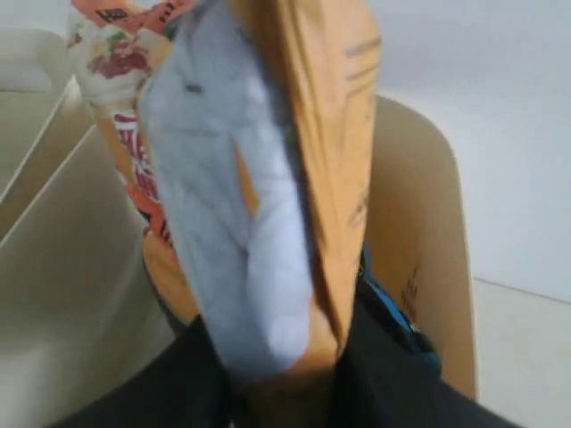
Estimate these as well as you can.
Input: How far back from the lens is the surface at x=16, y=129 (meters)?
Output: Around 0.357 meters.
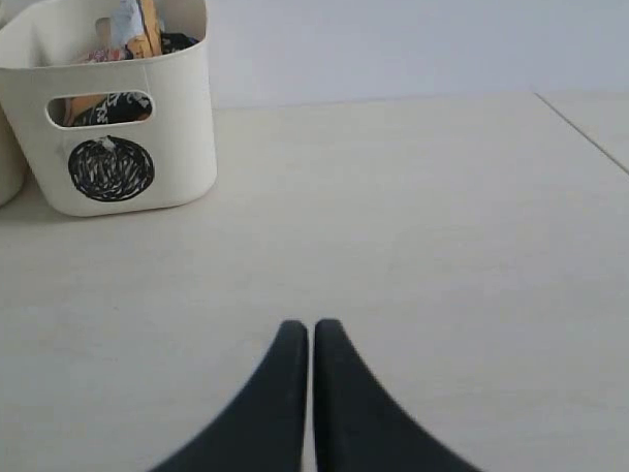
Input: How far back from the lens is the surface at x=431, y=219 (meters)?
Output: Around 0.455 meters.
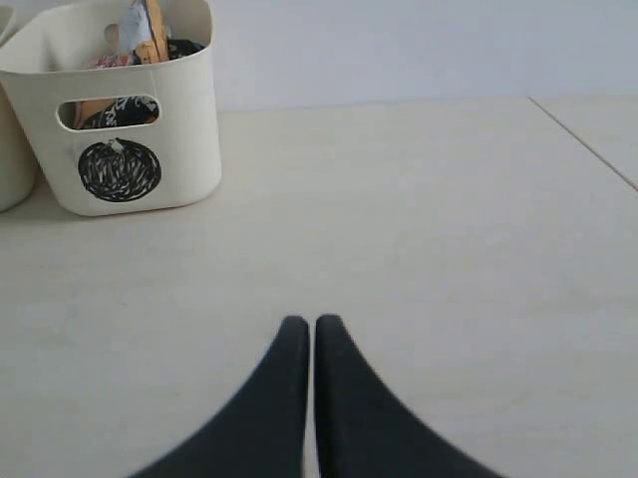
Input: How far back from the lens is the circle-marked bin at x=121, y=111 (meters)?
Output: Around 0.466 meters.
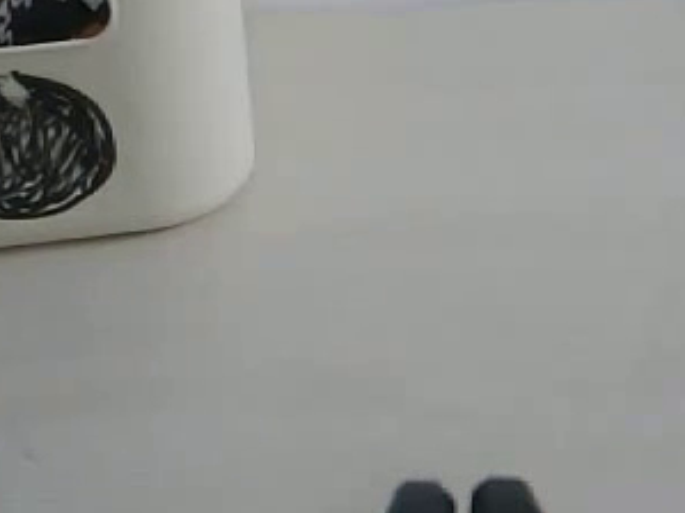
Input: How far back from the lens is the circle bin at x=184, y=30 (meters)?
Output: Around 0.442 meters.
